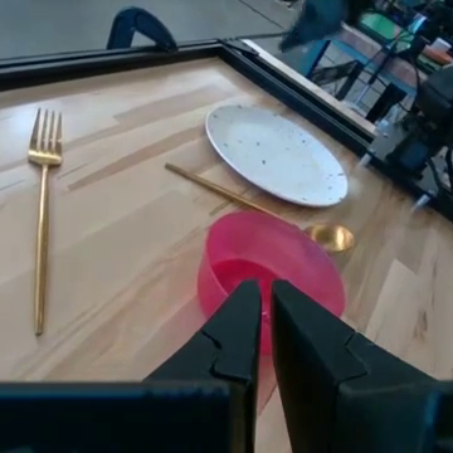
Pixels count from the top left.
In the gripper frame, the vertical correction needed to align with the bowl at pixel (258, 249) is 3.5 inches down.
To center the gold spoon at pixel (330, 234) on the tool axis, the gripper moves 3.6 inches right and 3.9 inches down.
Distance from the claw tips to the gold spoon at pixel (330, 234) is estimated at 13.6 inches.
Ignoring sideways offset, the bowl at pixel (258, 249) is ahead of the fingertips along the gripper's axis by 9.7 inches.
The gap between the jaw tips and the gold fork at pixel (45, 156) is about 12.3 inches.
